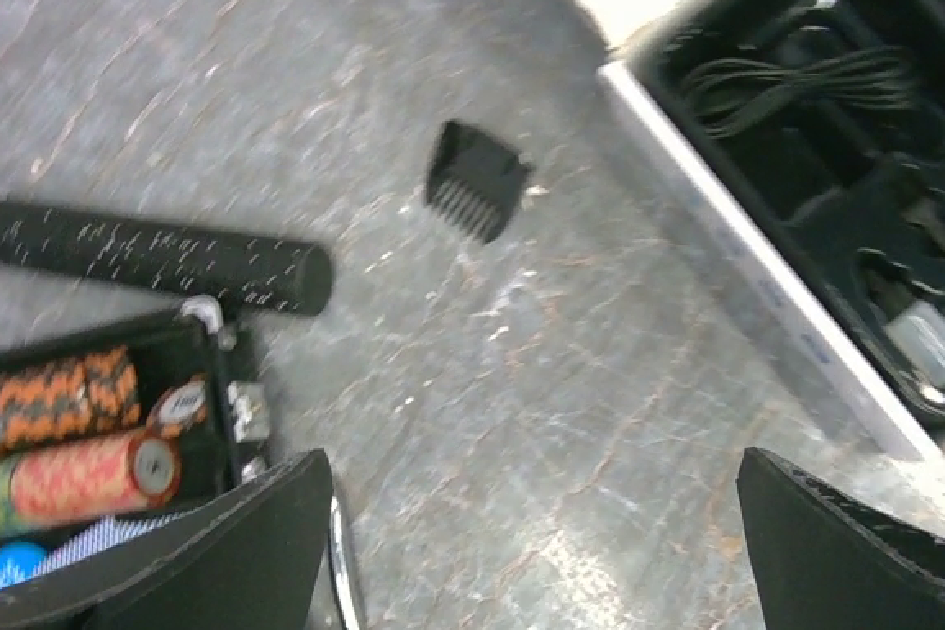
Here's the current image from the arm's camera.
**Tallying items from right to left across the image, does the square-set comb get tallied before the black microphone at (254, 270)?**
yes

**Which way would a fan aimed from the square-set comb at the black microphone push the air, right or left as seen by the camera?**
left

